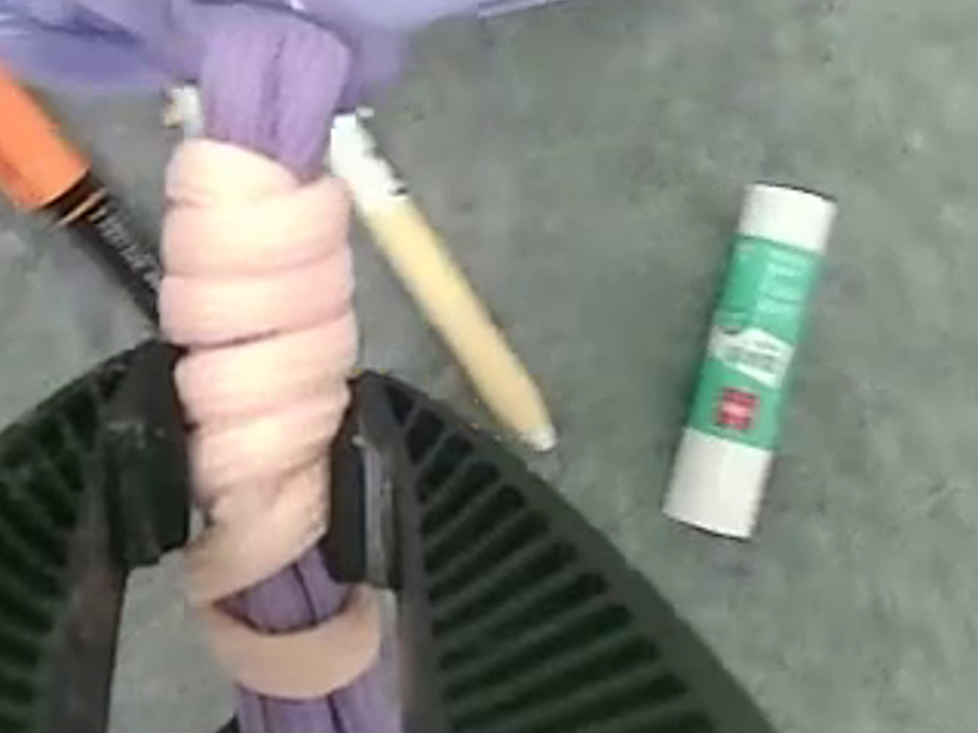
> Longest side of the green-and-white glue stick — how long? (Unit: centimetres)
8.3
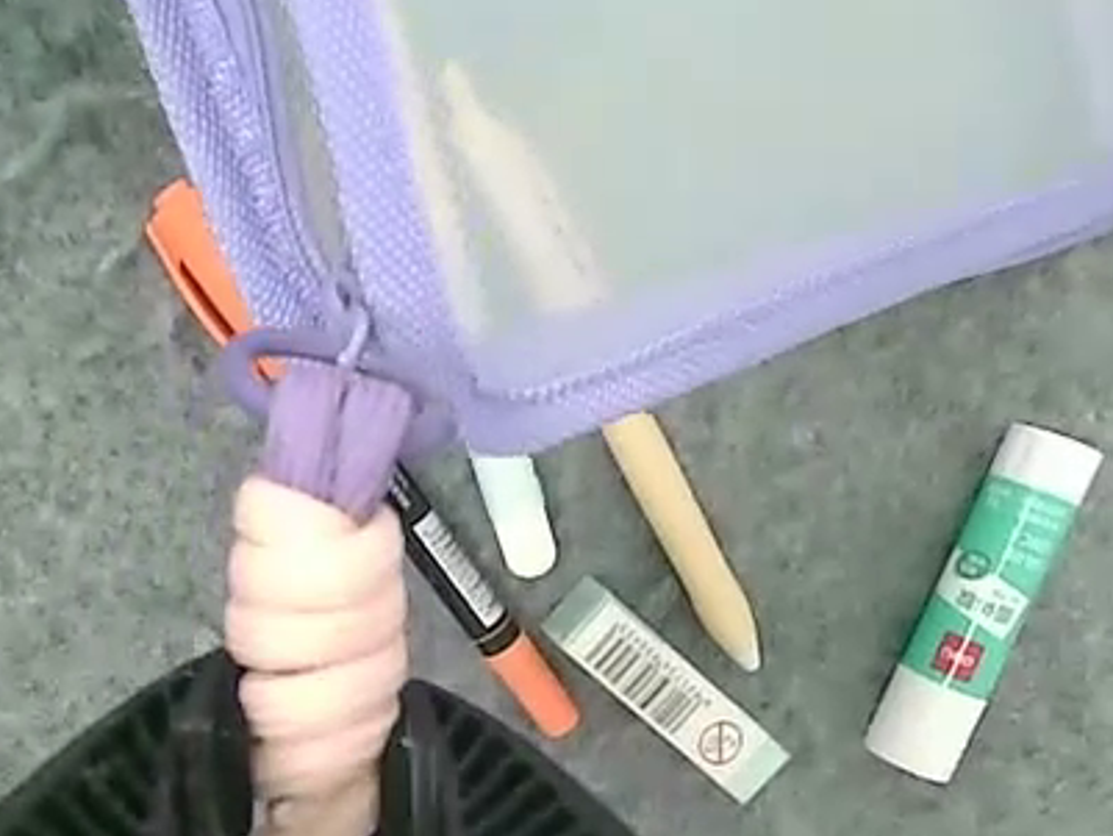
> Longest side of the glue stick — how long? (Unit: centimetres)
8.2
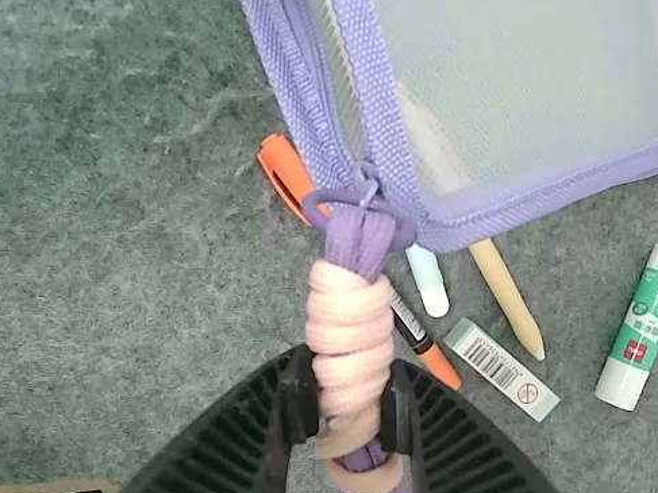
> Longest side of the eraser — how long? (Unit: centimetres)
6.1
